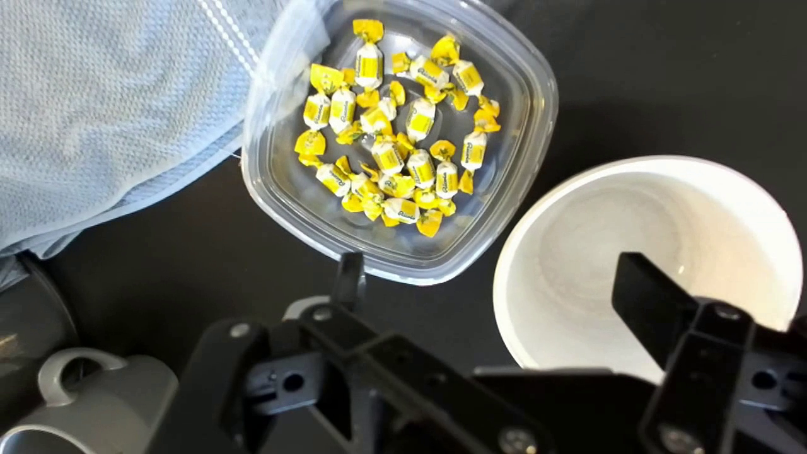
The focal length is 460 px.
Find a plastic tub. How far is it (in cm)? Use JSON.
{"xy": [407, 257], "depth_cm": 31.9}
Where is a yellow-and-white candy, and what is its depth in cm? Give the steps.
Location: (421, 109)
Endpoints: (414, 140), (426, 100)
Apparent span = sqrt((426 - 414)^2 + (140 - 100)^2) = 42 px
True span ≈ 2.8 cm
Depth = focal length * true span / apparent span = 460 * 2.8 / 42 = 30.7 cm
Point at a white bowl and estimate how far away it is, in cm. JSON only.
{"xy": [668, 207], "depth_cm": 30.7}
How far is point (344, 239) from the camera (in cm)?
30.8
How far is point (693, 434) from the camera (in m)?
0.07
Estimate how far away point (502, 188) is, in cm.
29.4
